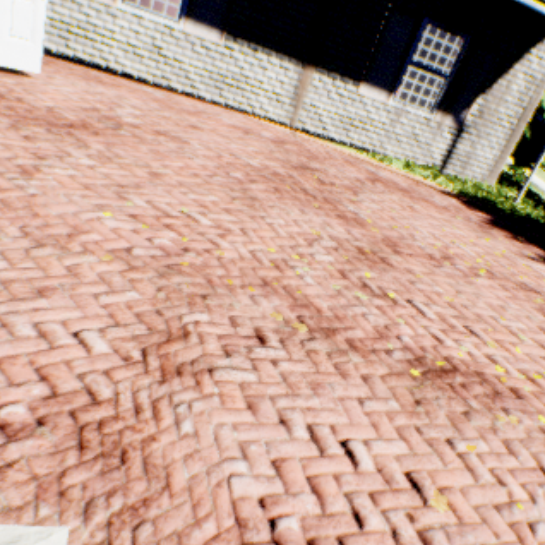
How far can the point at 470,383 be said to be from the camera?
14.8 ft

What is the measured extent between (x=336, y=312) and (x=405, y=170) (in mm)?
6802

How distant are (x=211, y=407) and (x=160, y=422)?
35 centimetres

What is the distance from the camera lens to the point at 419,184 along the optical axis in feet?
33.0

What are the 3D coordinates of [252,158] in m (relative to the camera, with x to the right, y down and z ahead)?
(-0.25, -1.67, 8.43)

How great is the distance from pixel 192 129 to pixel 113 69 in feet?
7.28

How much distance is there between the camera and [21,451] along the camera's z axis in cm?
291

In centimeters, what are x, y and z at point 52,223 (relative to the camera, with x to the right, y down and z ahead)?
(-190, -40, 506)

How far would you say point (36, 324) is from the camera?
383cm

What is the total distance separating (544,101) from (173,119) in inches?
583

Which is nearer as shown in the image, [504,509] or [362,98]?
[504,509]

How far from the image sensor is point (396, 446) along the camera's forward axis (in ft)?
11.7

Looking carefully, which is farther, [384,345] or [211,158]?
[211,158]

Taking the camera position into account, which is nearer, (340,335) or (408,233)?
(340,335)

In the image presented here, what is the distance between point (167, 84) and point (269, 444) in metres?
8.26

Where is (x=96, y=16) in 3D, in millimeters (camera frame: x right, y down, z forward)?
(-2759, -4065, 9459)

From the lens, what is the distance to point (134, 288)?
14.8 feet

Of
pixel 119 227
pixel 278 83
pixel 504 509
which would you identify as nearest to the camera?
pixel 504 509

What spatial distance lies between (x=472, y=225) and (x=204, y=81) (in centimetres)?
532

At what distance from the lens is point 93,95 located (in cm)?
870

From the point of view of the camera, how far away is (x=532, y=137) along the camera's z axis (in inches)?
780

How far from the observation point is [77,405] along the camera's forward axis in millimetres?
3289

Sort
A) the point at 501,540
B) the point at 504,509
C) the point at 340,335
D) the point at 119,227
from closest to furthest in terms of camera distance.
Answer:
the point at 501,540, the point at 504,509, the point at 340,335, the point at 119,227
